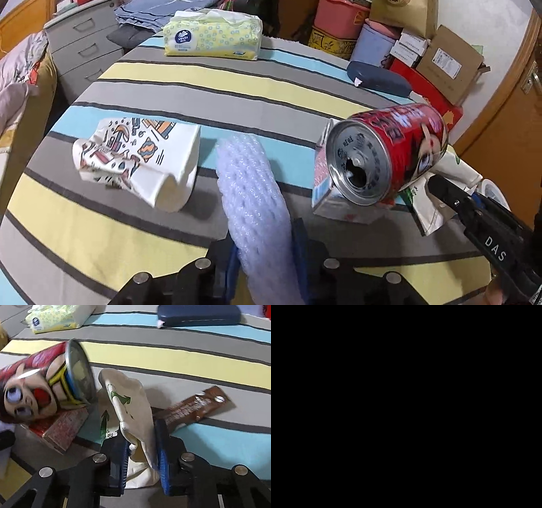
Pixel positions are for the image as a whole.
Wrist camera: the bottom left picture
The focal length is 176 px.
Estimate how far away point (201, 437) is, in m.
0.140
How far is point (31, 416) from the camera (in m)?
0.111
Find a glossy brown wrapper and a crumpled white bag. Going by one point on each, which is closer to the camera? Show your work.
Glossy brown wrapper: pixel (196, 404), depth ≈ 15.2 cm
Crumpled white bag: pixel (129, 404), depth ≈ 10.7 cm
Depths: 10.7 < 15.2
Closer: crumpled white bag
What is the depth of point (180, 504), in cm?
10.3
